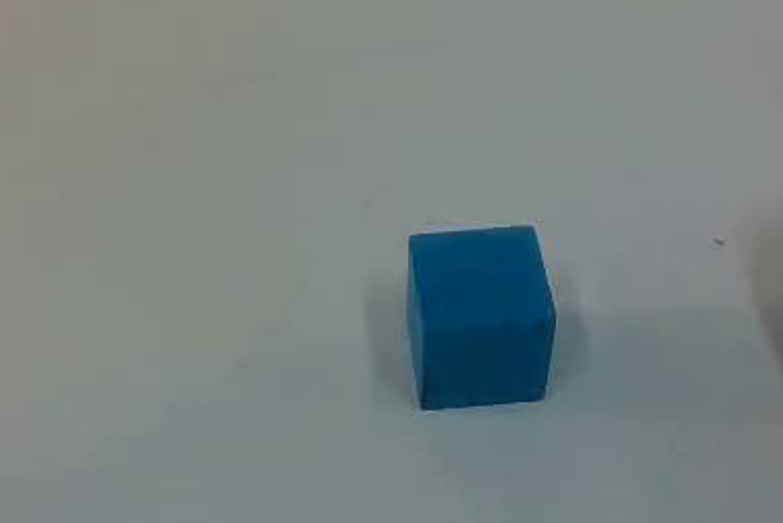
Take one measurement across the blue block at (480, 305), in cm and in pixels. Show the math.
Actual size ≈ 6.7 cm
Edge pixels: (473, 229), (489, 403)
Apparent size = sqrt((489 - 473)^2 + (403 - 229)^2) = 175 px
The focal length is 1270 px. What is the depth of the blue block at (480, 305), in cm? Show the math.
Distance from the camera = focal length * actual size / apparent size = 1270 * 6.7 / 175 = 48.6 cm
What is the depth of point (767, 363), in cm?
50.7
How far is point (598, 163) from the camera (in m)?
0.587
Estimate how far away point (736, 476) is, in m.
0.473
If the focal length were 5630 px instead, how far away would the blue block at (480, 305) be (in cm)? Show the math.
Distance from the camera = focal length * actual size / apparent size = 5630 * 6.7 / 175 = 215.5 cm
